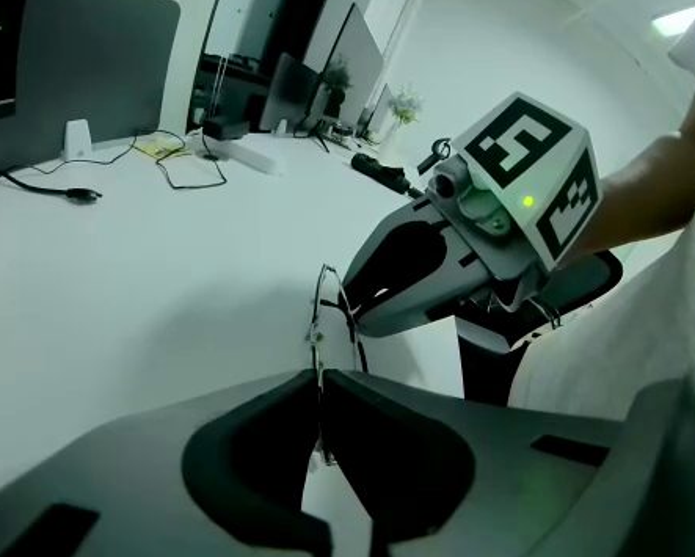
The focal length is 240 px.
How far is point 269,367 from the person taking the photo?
0.534ft

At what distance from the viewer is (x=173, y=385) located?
12.0 cm

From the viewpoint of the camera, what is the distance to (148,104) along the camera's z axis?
0.252 metres

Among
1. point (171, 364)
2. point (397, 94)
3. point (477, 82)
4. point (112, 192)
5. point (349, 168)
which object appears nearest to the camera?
point (171, 364)

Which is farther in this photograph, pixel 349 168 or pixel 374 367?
pixel 349 168

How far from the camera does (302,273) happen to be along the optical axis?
0.824ft

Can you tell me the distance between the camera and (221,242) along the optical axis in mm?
227

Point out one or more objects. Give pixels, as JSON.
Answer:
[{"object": "thin wire", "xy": [323, 320]}]

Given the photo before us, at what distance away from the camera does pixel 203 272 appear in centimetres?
19.0

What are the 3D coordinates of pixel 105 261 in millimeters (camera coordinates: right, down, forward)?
(-204, -10, 141)

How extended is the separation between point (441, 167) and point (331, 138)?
43.07 inches

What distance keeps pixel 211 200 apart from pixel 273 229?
0.097m

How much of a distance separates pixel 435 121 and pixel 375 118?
0.969 m

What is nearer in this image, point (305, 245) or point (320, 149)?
point (305, 245)

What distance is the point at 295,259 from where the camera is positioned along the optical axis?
263mm

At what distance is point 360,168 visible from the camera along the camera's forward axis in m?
0.718

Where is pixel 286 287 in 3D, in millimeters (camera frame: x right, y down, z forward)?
(-60, 10, 226)

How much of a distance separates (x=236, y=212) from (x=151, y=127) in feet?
0.901
